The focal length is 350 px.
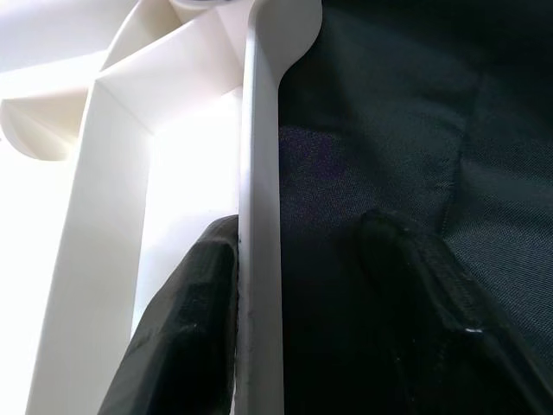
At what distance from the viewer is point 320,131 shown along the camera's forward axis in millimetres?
122

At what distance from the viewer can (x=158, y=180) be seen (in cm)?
14.0

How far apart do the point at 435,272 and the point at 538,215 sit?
0.171 feet

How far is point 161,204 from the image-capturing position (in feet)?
0.444

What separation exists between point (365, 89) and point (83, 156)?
0.098 m

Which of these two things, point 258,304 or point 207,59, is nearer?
point 258,304

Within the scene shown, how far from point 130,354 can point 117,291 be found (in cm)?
6.4

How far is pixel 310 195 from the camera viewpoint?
0.114m

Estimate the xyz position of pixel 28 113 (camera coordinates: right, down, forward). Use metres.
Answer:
(-0.101, -0.037, 0.140)

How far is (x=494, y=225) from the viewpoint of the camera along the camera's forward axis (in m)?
0.096

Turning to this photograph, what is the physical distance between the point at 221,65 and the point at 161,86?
2.5cm

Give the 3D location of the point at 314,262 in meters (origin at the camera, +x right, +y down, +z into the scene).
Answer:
(0.011, 0.016, 0.104)

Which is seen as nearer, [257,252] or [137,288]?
[257,252]

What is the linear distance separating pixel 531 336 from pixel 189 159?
12.1cm

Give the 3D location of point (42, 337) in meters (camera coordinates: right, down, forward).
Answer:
(-0.060, 0.033, 0.089)

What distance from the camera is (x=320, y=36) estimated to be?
13.5 centimetres

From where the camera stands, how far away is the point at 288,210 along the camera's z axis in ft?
0.372

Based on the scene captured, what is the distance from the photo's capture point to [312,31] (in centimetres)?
12.8

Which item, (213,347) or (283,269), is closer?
(213,347)

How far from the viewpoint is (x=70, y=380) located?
0.092m

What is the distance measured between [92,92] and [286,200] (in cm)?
7.8
